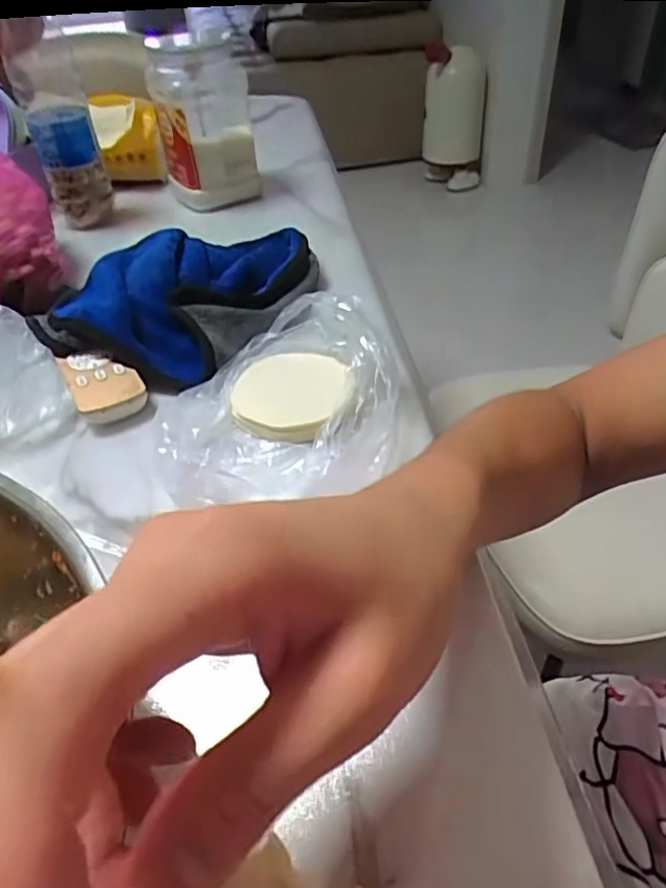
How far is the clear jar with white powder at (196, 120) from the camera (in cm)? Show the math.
Opposite edges: (188, 33), (213, 211)
Physical size ≈ 18.6 cm
Apparent size = √((213 - 188)² + (211 - 33)²) = 180 px
Focal length ≈ 610 px
Distance = focal length × physical size / apparent size = 610 × 18.6 / 180 = 63.0 cm
